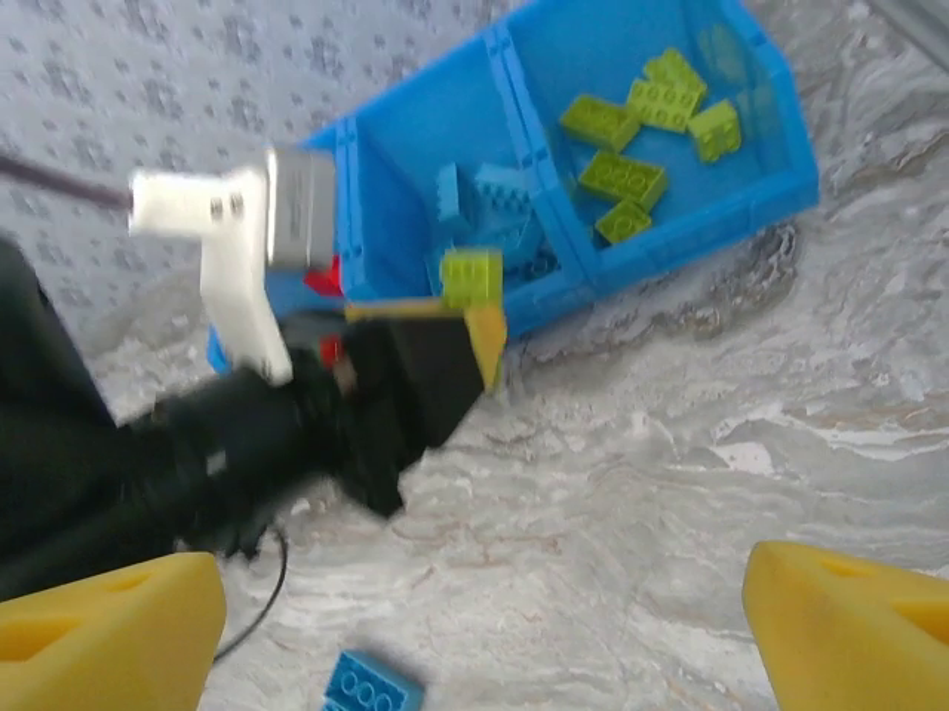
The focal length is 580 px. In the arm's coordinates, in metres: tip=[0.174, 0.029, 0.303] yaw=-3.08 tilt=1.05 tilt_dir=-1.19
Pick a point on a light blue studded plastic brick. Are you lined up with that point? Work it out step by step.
Light blue studded plastic brick: pixel (364, 685)
Where the gripper would land if it went straight down: (739, 648)
Error right in the picture ≈ -0.237 m
Error up in the picture ≈ -0.012 m
Picture right, in the arm's axes = (cos(yaw), sin(yaw)) = (cos(-3.08), sin(-3.08)) = (-0.998, -0.062)
Picture up, in the arm's axes = (-sin(yaw), cos(yaw)) = (0.062, -0.998)
Move = error right × picture right + error up × picture up = -0.237 × (-0.998, -0.062) + (-0.012) × (0.062, -0.998) = (0.236, 0.027) m
New position = tip + move = (0.174, 0.029) + (0.236, 0.027) = (0.410, 0.056) m
Distance to move = √(0.236² + 0.027²) = 0.238 m
Lined up (within 0.02 m)? 0.238 ≥ 0.02, so no
